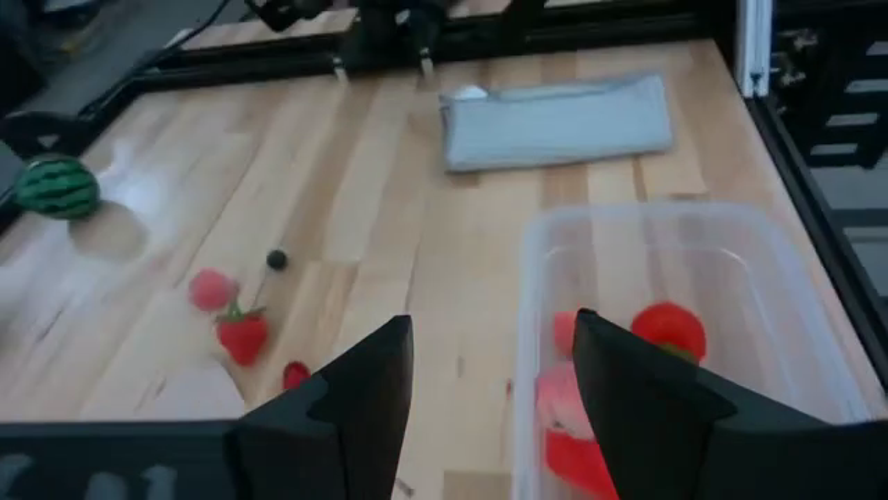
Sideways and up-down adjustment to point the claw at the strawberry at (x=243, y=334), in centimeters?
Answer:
Left: 14.9 centimeters, down: 9.8 centimeters
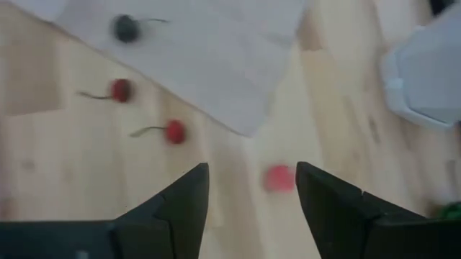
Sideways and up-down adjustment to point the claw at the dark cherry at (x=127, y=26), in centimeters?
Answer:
Left: 11.3 centimeters, up: 7.1 centimeters
